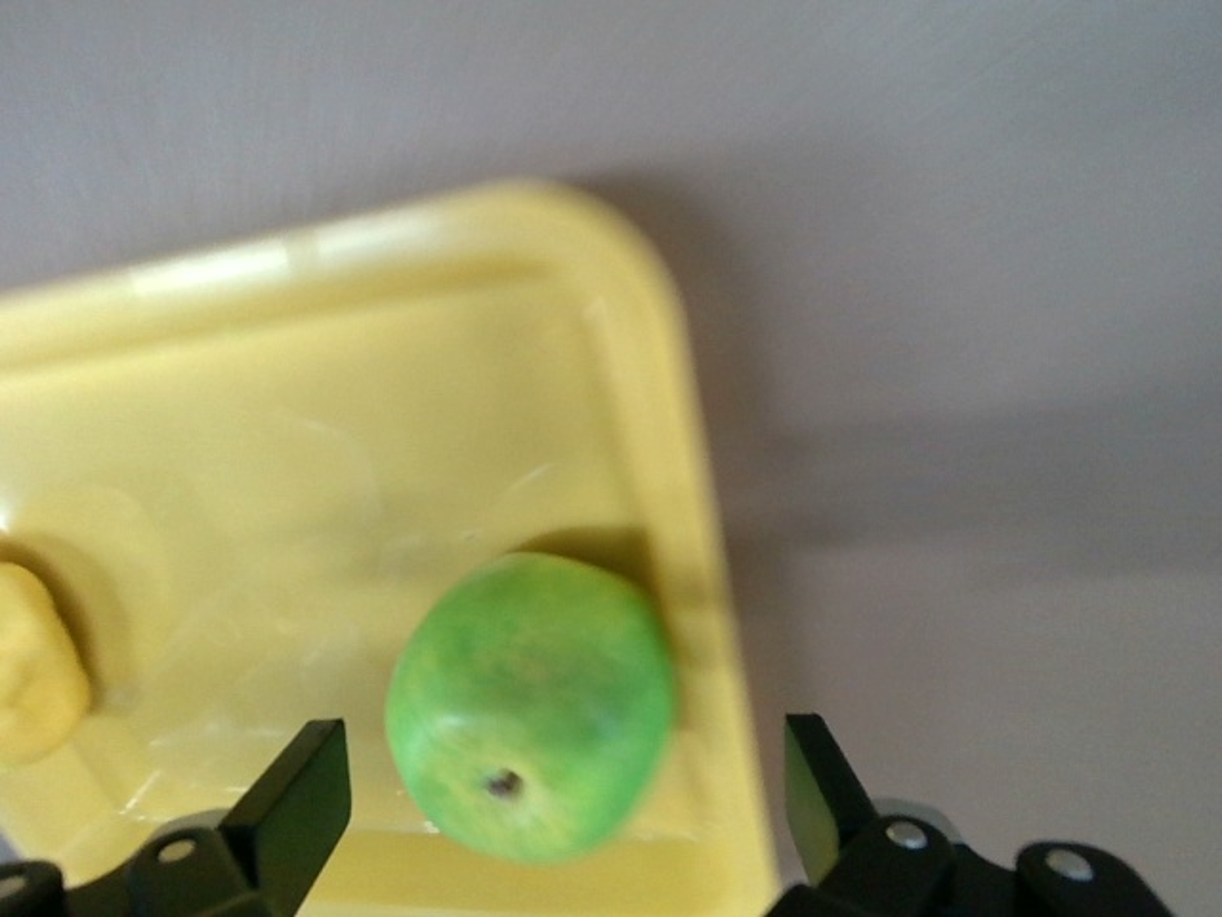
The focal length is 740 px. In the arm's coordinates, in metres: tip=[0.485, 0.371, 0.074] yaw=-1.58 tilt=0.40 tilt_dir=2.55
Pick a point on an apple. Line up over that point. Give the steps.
Apple: at (531, 709)
Spot straight below the gripper: (593, 656)
Error right in the picture ≈ -0.012 m
Error up in the picture ≈ -0.005 m
Picture right, in the arm's axes = (cos(yaw), sin(yaw)) = (cos(-1.58), sin(-1.58)) = (-0.009, -1.000)
Picture up, in the arm's axes = (-sin(yaw), cos(yaw)) = (1.000, -0.009)
Move = error right * picture right + error up * picture up = -0.012 * (-0.009, -1.000) + (-0.005) * (1.000, -0.009) = (-0.005, 0.012) m
Goal = tip + move = (0.485, 0.371) + (-0.005, 0.012) = (0.480, 0.383) m
Length of the move = sqrt((-0.005)^2 + 0.012^2) = 0.013 m
Lined up before moving (within 0.02 m)? 0.013 < 0.02, so yes
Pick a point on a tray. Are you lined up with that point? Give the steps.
Tray: at (287, 440)
Spot straight below the gripper: (593, 656)
Error right in the picture ≈ -0.108 m
Error up in the picture ≈ 0.032 m
Picture right, in the arm's axes = (cos(yaw), sin(yaw)) = (cos(-1.58), sin(-1.58)) = (-0.009, -1.000)
Picture up, in the arm's axes = (-sin(yaw), cos(yaw)) = (1.000, -0.009)
Move = error right * picture right + error up * picture up = -0.108 * (-0.009, -1.000) + 0.032 * (1.000, -0.009) = (0.033, 0.108) m
Goal = tip + move = (0.485, 0.371) + (0.033, 0.108) = (0.518, 0.479) m
Length of the move = sqrt(0.033^2 + 0.108^2) = 0.113 m
Lined up (within 0.02 m)? 0.113 >= 0.02, so no
